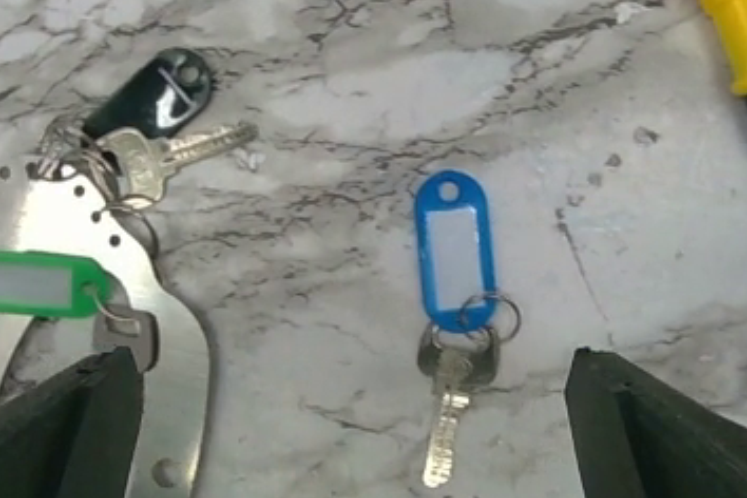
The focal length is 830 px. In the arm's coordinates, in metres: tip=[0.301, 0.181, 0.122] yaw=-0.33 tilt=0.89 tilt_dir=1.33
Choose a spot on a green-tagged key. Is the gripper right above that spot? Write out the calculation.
Green-tagged key: pixel (41, 283)
Going straight down, the gripper lands at: (406, 337)
Offset right in the image ≈ -0.114 m
Offset up in the image ≈ 0.019 m
Image right, in the arm's axes = (cos(yaw), sin(yaw)) = (cos(-0.33), sin(-0.33)) = (0.946, -0.324)
Image up, in the arm's axes = (-sin(yaw), cos(yaw)) = (0.324, 0.946)
Move = offset right · image right + offset up · image up = -0.114 · (0.946, -0.324) + 0.019 · (0.324, 0.946) = (-0.102, 0.055) m
New position = tip + move = (0.301, 0.181) + (-0.102, 0.055) = (0.199, 0.236) m
Distance to move = √((-0.102)² + 0.055²) = 0.116 m
Lined up (within 0.02 m)? 0.116 ≥ 0.02, so no
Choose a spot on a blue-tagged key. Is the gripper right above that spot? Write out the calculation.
Blue-tagged key: pixel (456, 273)
Going straight down, the gripper lands at: (406, 337)
Offset right in the image ≈ 0.017 m
Offset up in the image ≈ 0.019 m
Image right, in the arm's axes = (cos(yaw), sin(yaw)) = (cos(-0.33), sin(-0.33)) = (0.946, -0.324)
Image up, in the arm's axes = (-sin(yaw), cos(yaw)) = (0.324, 0.946)
Move = offset right · image right + offset up · image up = 0.017 · (0.946, -0.324) + 0.019 · (0.324, 0.946) = (0.022, 0.012) m
New position = tip + move = (0.301, 0.181) + (0.022, 0.012) = (0.323, 0.193) m
Distance to move = √(0.022² + 0.012²) = 0.025 m
Lined up (within 0.02 m)? 0.025 ≥ 0.02, so no
